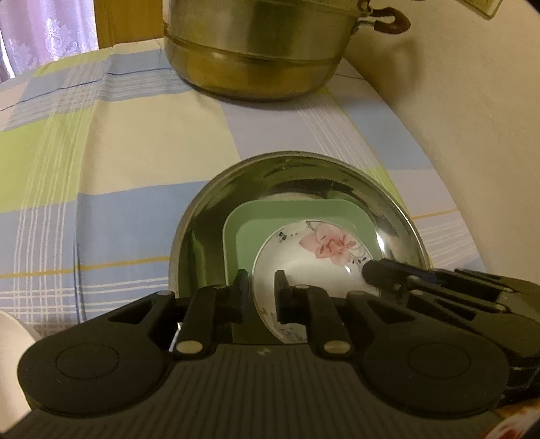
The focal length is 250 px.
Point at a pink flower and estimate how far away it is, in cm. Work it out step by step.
Position in the image: (332, 242)
Edges: (322, 258), (334, 225)
Span in the image = sqrt((334 - 322)**2 + (258 - 225)**2) = 35 px
True span ~ 2.8 cm
Depth = focal length * true span / span in the image = 250 * 2.8 / 35 = 20.0 cm
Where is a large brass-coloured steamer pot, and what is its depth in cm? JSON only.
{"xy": [240, 49], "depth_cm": 22.2}
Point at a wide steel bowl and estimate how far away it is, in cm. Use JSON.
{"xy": [274, 174], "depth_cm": 21.5}
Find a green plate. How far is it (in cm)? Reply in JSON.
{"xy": [250, 224], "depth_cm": 21.2}
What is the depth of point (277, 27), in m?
0.201
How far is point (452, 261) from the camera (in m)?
0.245
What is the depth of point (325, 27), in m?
0.211
